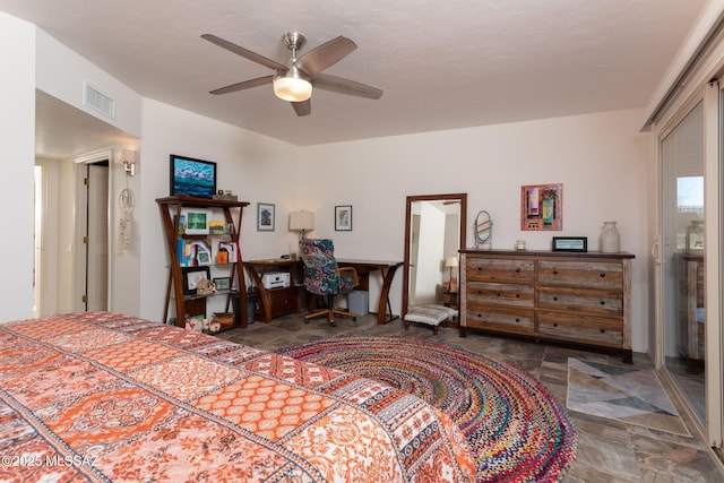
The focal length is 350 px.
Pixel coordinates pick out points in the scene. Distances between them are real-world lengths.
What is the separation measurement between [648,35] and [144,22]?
10.8 feet

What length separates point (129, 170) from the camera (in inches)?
146

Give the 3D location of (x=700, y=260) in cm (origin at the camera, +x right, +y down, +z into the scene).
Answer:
(201, 11, 210)

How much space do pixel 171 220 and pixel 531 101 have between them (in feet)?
12.8

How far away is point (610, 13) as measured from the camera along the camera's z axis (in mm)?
2113

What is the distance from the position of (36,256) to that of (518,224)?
6.43 m

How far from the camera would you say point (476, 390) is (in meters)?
2.57

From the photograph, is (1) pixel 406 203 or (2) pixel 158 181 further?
(1) pixel 406 203

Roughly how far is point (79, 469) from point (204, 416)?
24 cm

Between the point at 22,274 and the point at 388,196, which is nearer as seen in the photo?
the point at 22,274

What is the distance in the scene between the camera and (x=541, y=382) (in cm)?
273

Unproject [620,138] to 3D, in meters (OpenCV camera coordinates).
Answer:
(2.69, -1.07, 3.68)

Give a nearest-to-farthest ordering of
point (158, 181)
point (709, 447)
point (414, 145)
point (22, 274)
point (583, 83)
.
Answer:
point (709, 447), point (22, 274), point (583, 83), point (158, 181), point (414, 145)

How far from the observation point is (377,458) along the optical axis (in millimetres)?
760

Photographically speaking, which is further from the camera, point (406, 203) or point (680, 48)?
point (406, 203)

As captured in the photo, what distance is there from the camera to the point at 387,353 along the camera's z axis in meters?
3.35

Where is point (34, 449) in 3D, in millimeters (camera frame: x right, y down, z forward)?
(-645, 410, 697)

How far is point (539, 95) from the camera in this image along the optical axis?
3.36 meters

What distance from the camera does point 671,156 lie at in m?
2.74

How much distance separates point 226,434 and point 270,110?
3.73 meters

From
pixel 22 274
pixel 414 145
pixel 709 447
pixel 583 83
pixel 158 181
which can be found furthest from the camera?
pixel 414 145

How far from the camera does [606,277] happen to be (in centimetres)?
331

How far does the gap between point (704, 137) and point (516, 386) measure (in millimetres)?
1958
